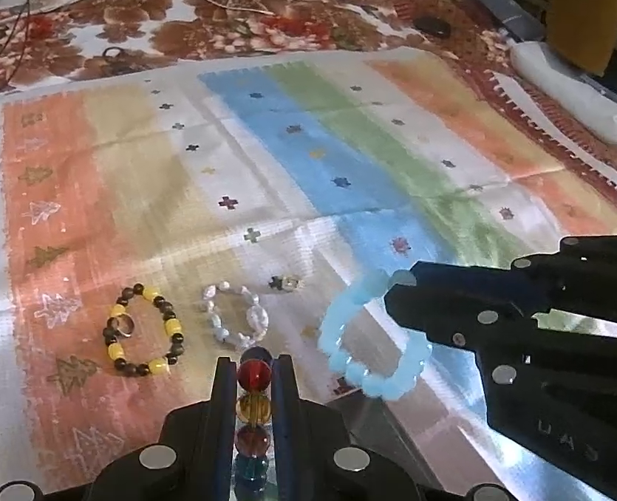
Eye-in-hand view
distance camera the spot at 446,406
That's 318 millimetres.
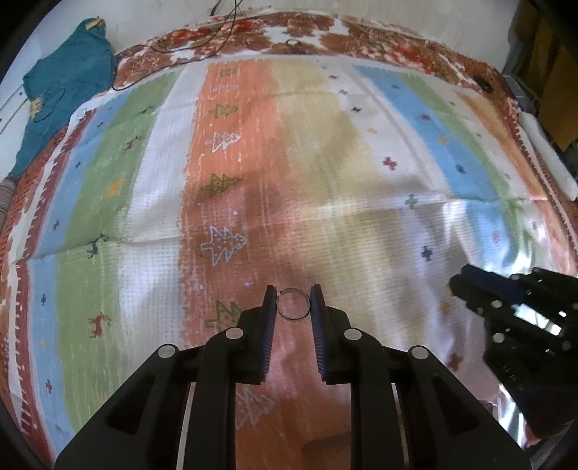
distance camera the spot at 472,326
That's 156 millimetres.
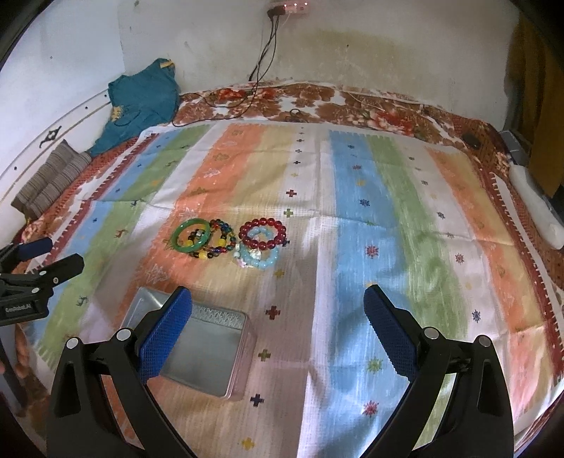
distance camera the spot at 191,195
That's 420 millimetres.
